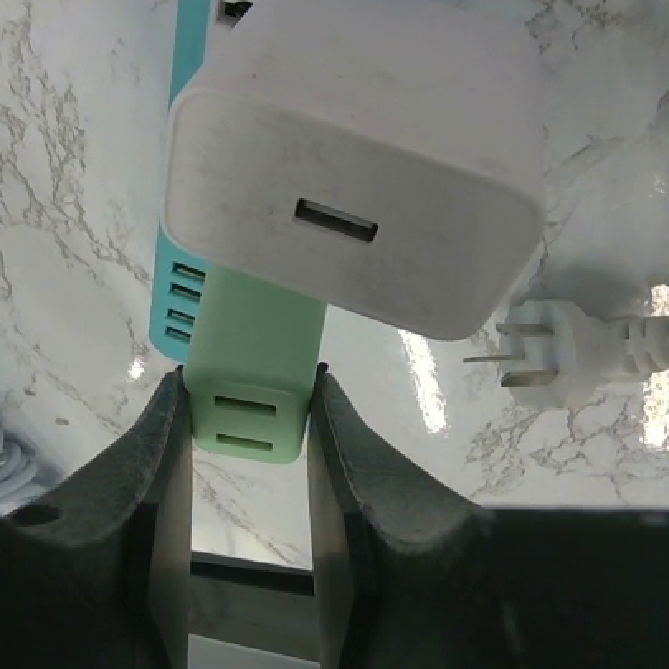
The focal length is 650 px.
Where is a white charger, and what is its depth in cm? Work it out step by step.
Pixel: (359, 136)
Endpoints: (189, 82), (542, 206)
Size in pixels = sqrt((542 - 189)^2 + (206 - 82)^2) = 374 px
Real size: about 4.8 cm
Depth = focal length * real size / size in pixels = 650 * 4.8 / 374 = 8.3 cm
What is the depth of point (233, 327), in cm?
12.9
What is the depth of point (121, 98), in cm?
19.6
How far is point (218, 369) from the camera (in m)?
0.126
